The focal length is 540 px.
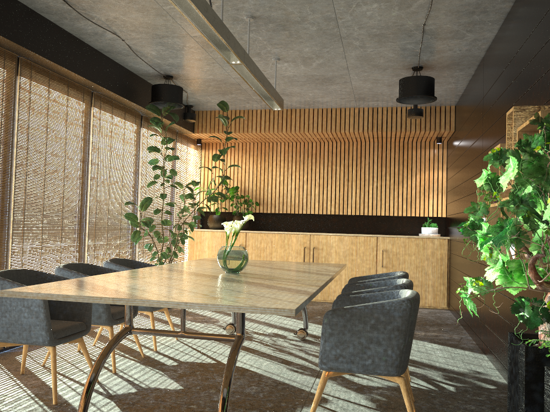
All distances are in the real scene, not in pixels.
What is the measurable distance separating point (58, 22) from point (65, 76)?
736 mm

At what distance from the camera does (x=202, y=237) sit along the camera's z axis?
10496mm

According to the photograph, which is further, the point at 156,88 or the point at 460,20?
the point at 156,88

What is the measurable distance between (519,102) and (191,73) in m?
4.48

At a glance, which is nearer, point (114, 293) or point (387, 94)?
point (114, 293)

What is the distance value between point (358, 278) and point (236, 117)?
360 cm

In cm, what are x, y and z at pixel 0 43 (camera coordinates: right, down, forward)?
(-266, -158, 518)

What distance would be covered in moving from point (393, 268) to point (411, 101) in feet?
12.2

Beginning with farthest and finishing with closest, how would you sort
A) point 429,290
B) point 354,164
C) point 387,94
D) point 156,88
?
1. point 354,164
2. point 429,290
3. point 387,94
4. point 156,88

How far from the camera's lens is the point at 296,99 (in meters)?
8.98

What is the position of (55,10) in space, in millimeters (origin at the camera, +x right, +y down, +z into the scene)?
(-2223, -1989, 5413)

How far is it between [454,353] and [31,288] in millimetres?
4631

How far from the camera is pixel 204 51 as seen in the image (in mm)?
6607

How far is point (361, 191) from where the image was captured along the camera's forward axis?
34.5 ft

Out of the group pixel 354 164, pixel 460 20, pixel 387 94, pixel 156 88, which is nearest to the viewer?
pixel 460 20

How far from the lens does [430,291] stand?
378 inches

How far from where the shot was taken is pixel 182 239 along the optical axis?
8.58m

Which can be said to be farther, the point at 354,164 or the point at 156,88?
the point at 354,164

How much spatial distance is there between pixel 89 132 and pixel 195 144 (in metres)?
4.01

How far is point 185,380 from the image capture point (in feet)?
15.4

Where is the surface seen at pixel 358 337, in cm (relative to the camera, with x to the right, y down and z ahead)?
(55, 86, 354)

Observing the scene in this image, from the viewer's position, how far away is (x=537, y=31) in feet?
13.8

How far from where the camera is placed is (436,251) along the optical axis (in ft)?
31.6
